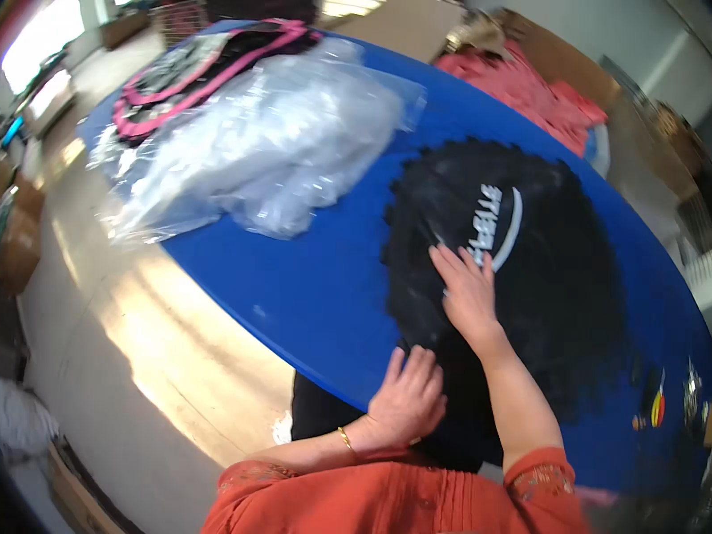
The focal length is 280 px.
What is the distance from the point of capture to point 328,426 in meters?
0.484

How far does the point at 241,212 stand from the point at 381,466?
0.461 metres

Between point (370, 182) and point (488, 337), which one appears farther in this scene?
point (370, 182)

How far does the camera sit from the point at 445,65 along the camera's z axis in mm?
1159

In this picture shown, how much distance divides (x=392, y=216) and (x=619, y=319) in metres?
0.688

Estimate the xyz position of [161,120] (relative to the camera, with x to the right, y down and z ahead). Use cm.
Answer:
(-49.4, -36.0, 48.2)

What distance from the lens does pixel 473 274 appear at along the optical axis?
0.428 metres

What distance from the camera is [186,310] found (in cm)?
114.8

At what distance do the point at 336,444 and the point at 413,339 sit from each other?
8.34 inches

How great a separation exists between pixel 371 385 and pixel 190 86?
837 mm

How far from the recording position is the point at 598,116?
1.145 metres

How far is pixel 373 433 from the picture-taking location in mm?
355

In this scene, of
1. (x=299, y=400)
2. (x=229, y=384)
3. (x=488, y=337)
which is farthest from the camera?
(x=229, y=384)

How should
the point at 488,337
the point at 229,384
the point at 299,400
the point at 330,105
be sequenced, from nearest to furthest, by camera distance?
the point at 488,337 → the point at 330,105 → the point at 299,400 → the point at 229,384

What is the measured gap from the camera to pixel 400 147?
1.911 feet

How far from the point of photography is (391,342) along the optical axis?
1.436 feet

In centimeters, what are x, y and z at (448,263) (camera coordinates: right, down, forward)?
(15.7, -0.6, 45.0)

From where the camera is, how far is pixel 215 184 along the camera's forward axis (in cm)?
43.6

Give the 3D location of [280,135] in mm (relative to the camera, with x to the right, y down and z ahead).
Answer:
(-144, -244, 457)

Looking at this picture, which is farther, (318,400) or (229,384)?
(229,384)

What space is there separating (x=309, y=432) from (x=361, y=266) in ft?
1.202

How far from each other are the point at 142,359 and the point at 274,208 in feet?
4.072

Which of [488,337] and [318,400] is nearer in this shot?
[488,337]
